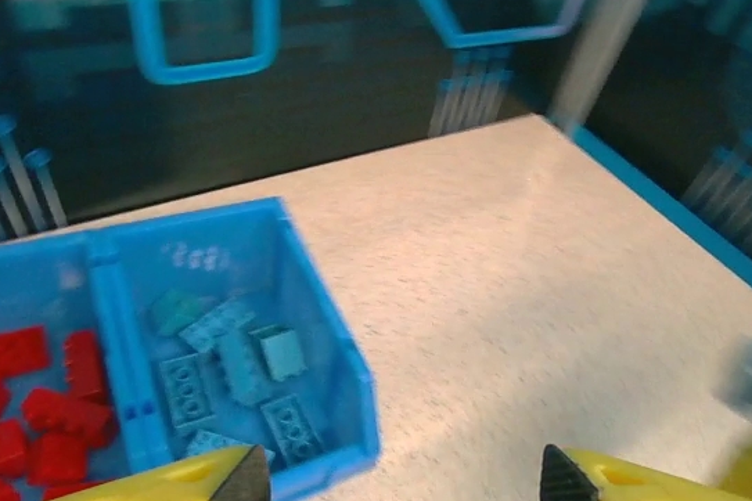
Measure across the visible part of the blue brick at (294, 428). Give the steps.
Actual size: about 3.1 cm
Edges: (274, 438), (308, 422)
Apparent size = sqrt((308 - 274)^2 + (438 - 422)^2) = 38 px
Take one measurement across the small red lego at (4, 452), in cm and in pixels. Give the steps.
Actual size: about 3.9 cm
Edges: (4, 421), (4, 476)
Apparent size = 476 - 421 = 55 px
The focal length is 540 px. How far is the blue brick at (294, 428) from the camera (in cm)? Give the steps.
Distance = focal length * actual size / apparent size = 540 * 3.1 / 38 = 44.1 cm
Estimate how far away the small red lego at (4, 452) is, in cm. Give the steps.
Distance = focal length * actual size / apparent size = 540 * 3.9 / 55 = 38.3 cm
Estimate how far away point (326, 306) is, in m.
0.423
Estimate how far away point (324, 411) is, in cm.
47.3
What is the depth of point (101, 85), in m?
0.499
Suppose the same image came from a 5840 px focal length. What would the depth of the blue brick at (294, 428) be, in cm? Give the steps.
Distance = focal length * actual size / apparent size = 5840 * 3.1 / 38 = 476.4 cm
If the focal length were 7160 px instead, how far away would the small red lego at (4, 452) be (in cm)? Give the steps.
Distance = focal length * actual size / apparent size = 7160 * 3.9 / 55 = 507.7 cm
